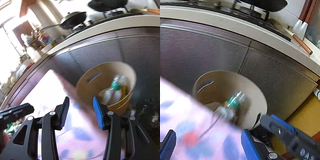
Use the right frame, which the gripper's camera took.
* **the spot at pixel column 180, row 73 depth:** 0.52 m
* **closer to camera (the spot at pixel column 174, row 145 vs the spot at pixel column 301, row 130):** the spot at pixel column 174, row 145
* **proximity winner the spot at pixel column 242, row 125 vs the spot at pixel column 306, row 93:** the spot at pixel column 242, row 125
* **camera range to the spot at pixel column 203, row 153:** 0.16 m
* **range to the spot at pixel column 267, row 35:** 0.39 m
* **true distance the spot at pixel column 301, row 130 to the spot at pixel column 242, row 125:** 0.36 m
